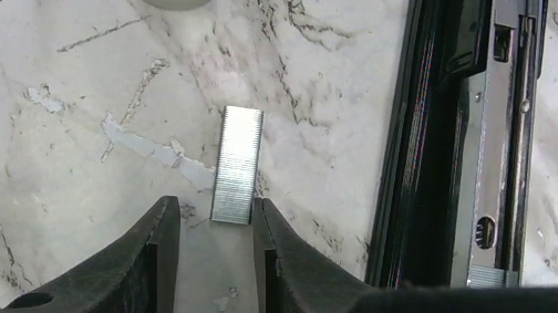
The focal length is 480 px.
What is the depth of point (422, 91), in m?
0.154
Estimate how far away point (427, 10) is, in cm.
16.0
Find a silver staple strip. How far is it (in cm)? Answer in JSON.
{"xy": [240, 138], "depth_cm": 15.8}
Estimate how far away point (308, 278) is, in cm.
8.3
